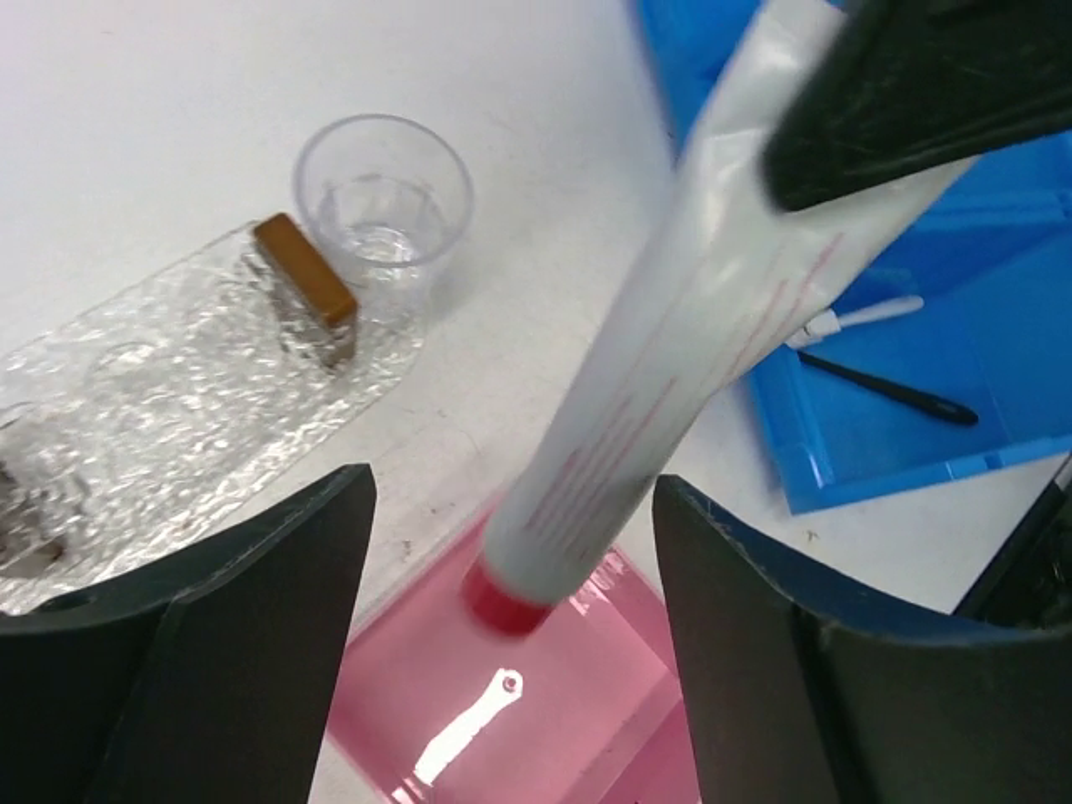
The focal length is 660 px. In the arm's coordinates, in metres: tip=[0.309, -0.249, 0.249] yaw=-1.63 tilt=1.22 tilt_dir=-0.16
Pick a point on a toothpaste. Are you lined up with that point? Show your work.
Toothpaste: pixel (637, 402)
Going straight down, the gripper lands at: (494, 498)
Offset right in the picture ≈ 0.022 m
Offset up in the picture ≈ 0.015 m
Picture right, in the arm's axes = (cos(yaw), sin(yaw)) = (cos(-1.63), sin(-1.63)) = (-0.059, -0.998)
Picture up, in the arm's axes = (-sin(yaw), cos(yaw)) = (0.998, -0.059)
Move = offset right × picture right + offset up × picture up = 0.022 × (-0.059, -0.998) + 0.015 × (0.998, -0.059) = (0.014, -0.023) m
Target = tip + move = (0.309, -0.249) + (0.014, -0.023) = (0.323, -0.272) m
Length of the move = √(0.014² + (-0.023)²) = 0.027 m
Lined up (within 0.02 m)? 0.027 ≥ 0.02, so no
